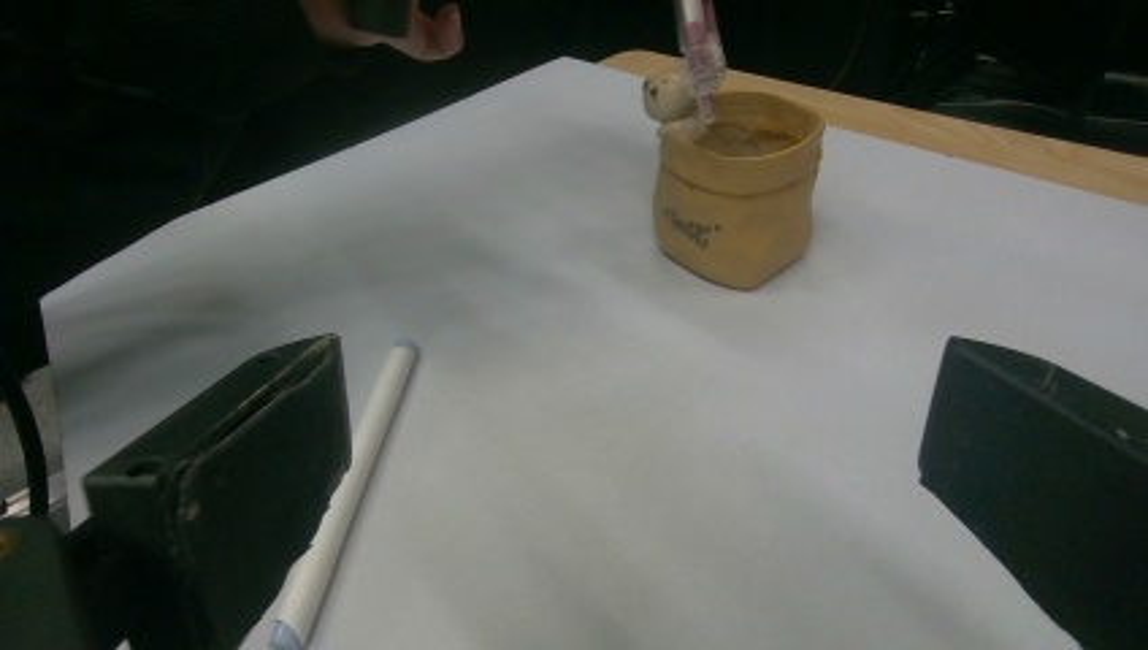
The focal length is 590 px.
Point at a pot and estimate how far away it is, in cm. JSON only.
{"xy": [737, 204], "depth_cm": 27.3}
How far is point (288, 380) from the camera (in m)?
0.07
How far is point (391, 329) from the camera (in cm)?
32.7
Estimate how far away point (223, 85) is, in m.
0.24
